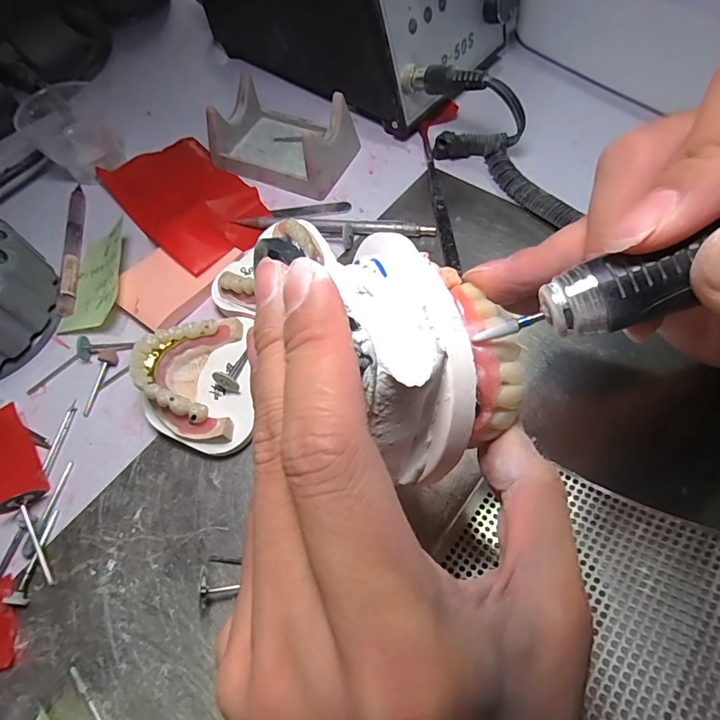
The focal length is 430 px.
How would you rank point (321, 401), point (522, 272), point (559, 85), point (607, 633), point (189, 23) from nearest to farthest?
point (321, 401)
point (522, 272)
point (607, 633)
point (559, 85)
point (189, 23)

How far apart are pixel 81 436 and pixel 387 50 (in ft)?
1.012

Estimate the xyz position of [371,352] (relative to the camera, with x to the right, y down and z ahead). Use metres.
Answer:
(0.003, -0.002, 0.099)

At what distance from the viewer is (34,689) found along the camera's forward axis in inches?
7.39

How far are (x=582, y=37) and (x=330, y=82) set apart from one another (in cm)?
20.3

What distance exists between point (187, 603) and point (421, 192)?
0.285 m

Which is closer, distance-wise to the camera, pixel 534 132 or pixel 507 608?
pixel 507 608

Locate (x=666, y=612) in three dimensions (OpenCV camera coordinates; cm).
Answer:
(10.9, 9.0, 15.4)

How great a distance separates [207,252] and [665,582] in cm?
28.7

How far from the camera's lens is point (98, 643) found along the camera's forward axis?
19.4 centimetres

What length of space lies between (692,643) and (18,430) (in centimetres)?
32.1

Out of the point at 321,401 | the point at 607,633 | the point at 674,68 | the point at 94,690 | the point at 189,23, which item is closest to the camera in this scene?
the point at 321,401

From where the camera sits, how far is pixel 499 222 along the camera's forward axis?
29.4 cm

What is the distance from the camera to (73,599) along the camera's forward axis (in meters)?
0.203

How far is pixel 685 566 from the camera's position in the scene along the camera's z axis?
0.526 feet

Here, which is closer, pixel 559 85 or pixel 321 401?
pixel 321 401

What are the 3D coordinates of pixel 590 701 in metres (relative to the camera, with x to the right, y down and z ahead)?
(0.079, 0.117, 0.149)

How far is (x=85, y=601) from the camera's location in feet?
0.663

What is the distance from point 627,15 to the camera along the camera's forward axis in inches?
12.02

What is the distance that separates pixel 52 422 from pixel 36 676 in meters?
0.123

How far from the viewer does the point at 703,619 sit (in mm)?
146

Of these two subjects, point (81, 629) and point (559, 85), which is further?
point (559, 85)

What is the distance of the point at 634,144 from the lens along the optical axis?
0.375 feet
